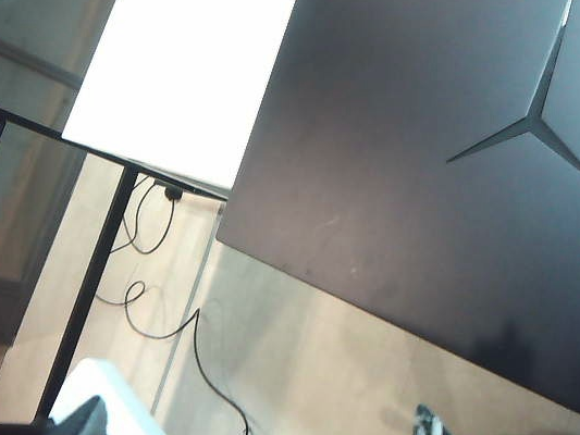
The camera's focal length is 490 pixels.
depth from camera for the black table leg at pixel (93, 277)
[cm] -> 140.9 centimetres
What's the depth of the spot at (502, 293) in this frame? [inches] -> 7.2 inches
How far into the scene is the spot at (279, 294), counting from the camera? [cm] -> 131.4 centimetres
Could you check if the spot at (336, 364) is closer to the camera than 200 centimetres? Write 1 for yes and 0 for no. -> 1
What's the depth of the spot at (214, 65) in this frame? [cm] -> 41.7 centimetres
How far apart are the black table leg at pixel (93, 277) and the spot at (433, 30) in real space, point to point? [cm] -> 135.0 centimetres
